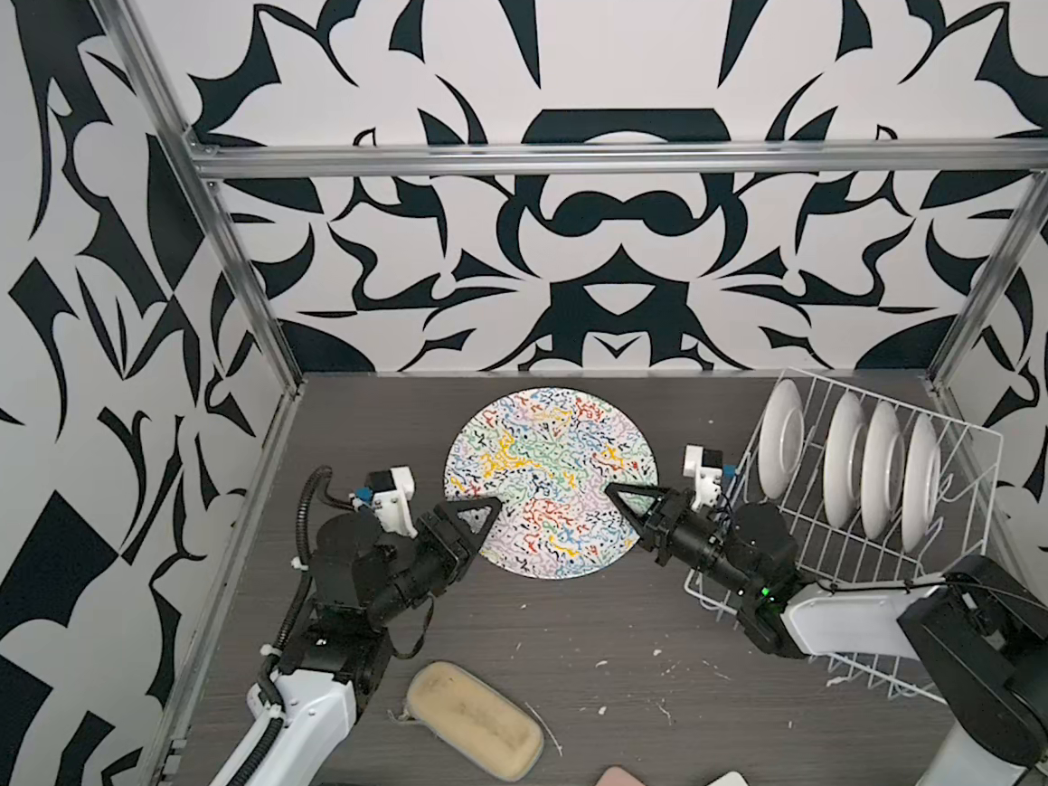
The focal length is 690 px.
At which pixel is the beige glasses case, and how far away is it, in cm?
(476, 719), 81.7 cm
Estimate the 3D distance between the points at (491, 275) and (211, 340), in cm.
44.3
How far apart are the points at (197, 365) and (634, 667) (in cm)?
77.0
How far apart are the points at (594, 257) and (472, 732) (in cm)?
72.2
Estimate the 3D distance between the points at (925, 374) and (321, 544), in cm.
111.8
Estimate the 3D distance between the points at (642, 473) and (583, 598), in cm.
23.1
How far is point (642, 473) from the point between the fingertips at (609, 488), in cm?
4.5
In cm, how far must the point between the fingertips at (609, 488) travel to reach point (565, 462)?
6.4
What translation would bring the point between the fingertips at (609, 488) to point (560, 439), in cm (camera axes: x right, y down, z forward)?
-6.2, -6.1, 2.6
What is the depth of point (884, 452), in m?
0.94
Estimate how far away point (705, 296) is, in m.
1.18
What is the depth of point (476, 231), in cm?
107.0
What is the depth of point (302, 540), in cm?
59.4
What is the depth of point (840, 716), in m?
0.87
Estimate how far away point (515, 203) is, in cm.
102.9
